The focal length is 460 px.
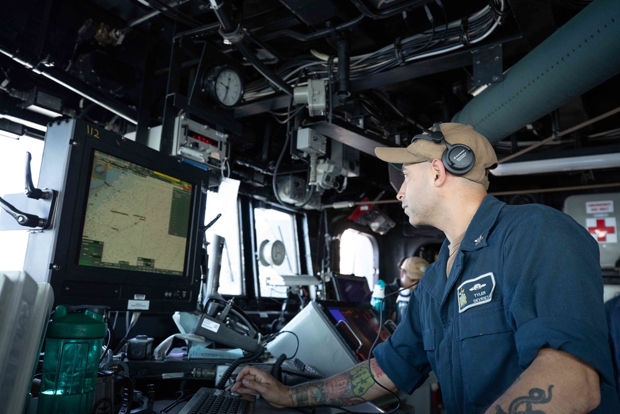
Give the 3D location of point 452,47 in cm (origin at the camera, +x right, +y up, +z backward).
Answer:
(75, 83, -239)

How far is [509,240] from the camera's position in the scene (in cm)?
107

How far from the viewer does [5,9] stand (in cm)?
229

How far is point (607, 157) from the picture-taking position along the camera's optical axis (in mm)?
3271

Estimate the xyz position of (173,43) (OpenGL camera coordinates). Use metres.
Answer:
(-0.74, 0.88, -2.47)

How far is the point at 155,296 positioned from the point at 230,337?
0.35 meters

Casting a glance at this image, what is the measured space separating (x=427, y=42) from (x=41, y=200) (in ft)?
6.39

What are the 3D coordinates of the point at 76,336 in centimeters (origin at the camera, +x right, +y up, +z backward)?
(-51, -29, -101)

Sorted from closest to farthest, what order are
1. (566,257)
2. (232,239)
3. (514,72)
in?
(566,257)
(514,72)
(232,239)

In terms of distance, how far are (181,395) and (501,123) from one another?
2048 mm

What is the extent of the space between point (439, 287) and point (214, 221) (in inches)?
39.7

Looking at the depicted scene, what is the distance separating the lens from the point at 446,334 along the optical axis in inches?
48.1

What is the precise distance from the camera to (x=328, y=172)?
11.6ft

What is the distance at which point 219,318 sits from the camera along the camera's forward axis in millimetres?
1796

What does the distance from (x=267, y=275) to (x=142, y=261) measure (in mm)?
2845

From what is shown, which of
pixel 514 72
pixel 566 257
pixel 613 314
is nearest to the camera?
pixel 566 257

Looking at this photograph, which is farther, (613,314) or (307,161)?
(307,161)

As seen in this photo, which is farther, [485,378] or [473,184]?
[473,184]

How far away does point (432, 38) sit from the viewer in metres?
2.34

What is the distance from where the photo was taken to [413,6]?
2127 millimetres

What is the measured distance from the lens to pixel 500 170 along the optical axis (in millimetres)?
3580

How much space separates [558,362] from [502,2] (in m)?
1.73

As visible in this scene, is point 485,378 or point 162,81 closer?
point 485,378
